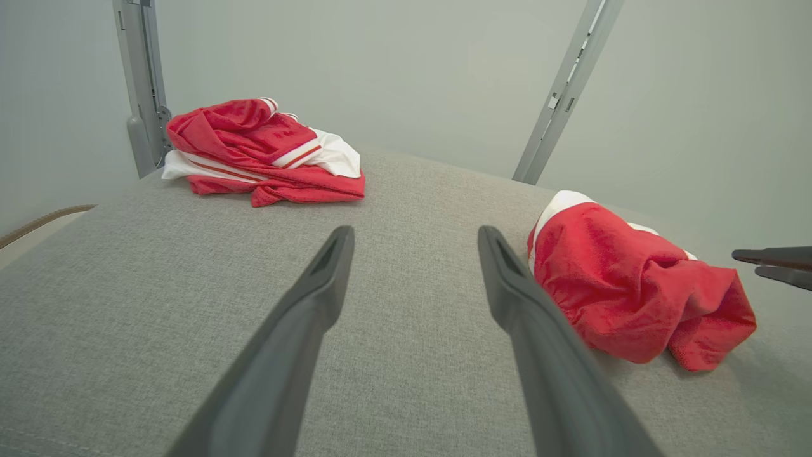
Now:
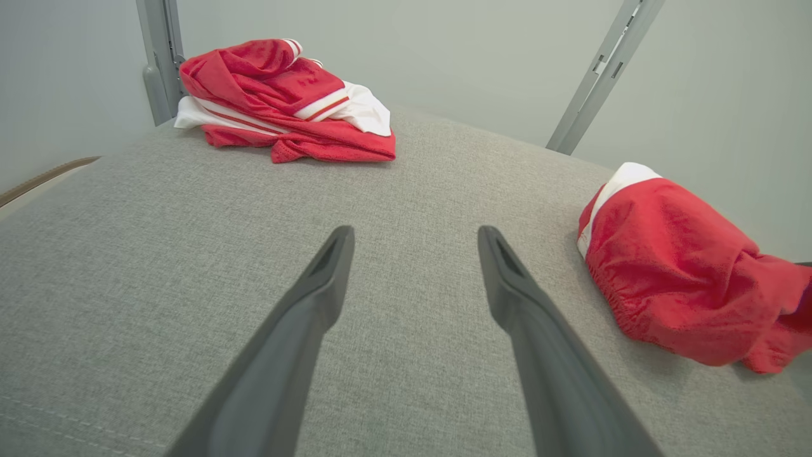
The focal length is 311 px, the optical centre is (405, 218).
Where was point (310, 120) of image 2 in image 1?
[286, 168]
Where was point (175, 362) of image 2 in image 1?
[166, 389]
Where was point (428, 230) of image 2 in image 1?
[393, 260]
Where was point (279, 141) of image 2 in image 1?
[258, 187]
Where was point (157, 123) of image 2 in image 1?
[142, 172]
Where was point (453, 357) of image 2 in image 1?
[415, 371]
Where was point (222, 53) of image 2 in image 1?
[206, 113]
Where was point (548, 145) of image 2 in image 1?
[514, 176]
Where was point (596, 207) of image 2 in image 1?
[537, 231]
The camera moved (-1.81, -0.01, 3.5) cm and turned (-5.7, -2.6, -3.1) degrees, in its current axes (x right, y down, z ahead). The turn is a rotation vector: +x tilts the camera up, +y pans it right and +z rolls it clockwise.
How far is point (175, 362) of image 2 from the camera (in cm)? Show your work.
In image 1: (166, 389)
Lens distortion: too large to triangulate
Depth ≈ 15.8 cm
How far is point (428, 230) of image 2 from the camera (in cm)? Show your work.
In image 1: (393, 260)
Lens distortion: small
With the camera's turn undone = (393, 260) rotated by (5.7, 2.6, 3.1) degrees = (406, 228)
Parallax in x = 406 - 428 = -22 px
Pixels from centre = 406 - 405 = 1 px
Depth = (focal length * move right - pixels from centre * move ahead) / parallax = (311 * (-1.81) - 1 * 3.5) / (-22) = (-562.91 - 3.5) / (-22) = -566.41 / (-22) = 25.7 cm
